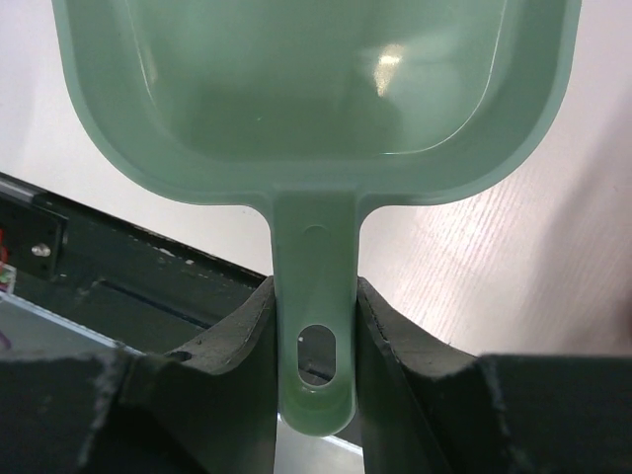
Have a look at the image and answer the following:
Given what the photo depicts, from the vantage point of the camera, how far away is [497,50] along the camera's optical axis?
0.118 meters

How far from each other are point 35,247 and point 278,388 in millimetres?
384

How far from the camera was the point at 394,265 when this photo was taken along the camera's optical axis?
0.340 meters

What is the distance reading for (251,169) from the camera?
0.406ft

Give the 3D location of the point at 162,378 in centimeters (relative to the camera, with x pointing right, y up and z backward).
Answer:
(-1.7, -1.5, -4.1)

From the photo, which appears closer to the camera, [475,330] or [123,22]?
[123,22]

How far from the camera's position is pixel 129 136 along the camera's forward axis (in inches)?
4.56

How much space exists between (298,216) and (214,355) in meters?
0.050

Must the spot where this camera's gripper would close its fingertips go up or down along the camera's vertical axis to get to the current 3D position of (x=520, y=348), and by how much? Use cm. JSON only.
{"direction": "down", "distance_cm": 7.9}

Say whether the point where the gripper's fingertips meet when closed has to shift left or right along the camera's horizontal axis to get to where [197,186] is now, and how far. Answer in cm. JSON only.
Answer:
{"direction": "left", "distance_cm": 3.6}

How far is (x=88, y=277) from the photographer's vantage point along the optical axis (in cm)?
39.1

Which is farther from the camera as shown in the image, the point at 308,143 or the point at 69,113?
the point at 69,113

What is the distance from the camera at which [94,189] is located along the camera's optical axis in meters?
0.369

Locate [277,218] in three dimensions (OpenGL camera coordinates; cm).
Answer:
(-1.2, 0.6, -11.3)

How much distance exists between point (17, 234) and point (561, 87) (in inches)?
18.41

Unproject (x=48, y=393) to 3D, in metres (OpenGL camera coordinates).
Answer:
(-0.023, -0.013, -0.033)

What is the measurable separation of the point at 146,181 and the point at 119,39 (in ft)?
0.153

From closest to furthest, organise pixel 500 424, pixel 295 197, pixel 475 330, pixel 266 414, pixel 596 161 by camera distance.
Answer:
pixel 500 424, pixel 266 414, pixel 295 197, pixel 596 161, pixel 475 330

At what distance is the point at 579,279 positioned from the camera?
0.317 m

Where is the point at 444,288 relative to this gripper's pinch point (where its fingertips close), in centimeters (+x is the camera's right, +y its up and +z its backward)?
(11.0, -2.6, -18.9)

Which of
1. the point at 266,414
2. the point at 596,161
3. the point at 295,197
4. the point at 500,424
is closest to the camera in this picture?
the point at 500,424

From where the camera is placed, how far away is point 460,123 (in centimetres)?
12.4

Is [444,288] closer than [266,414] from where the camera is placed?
No

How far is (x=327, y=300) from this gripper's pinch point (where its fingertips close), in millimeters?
32

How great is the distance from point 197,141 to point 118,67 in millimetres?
31

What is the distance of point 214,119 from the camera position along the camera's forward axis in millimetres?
126
